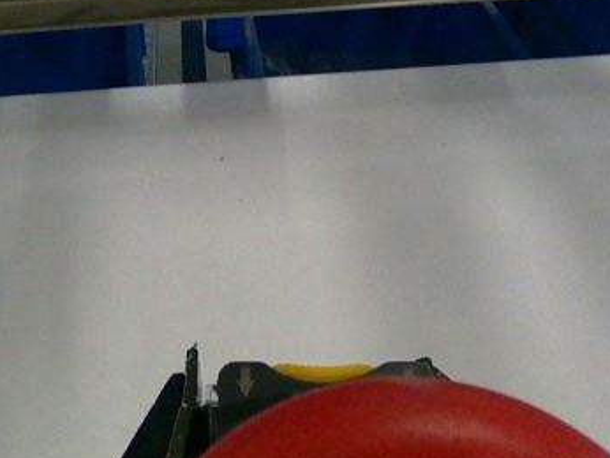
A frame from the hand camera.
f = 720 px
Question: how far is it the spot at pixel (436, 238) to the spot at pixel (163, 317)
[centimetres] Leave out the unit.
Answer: 15.8

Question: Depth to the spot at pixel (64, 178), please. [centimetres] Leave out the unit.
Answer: 41.8

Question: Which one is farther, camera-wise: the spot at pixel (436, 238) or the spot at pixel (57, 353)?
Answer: spot at pixel (436, 238)

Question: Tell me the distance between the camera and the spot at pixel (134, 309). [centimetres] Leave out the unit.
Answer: 36.6

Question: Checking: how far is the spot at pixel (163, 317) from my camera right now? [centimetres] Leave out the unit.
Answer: 36.4

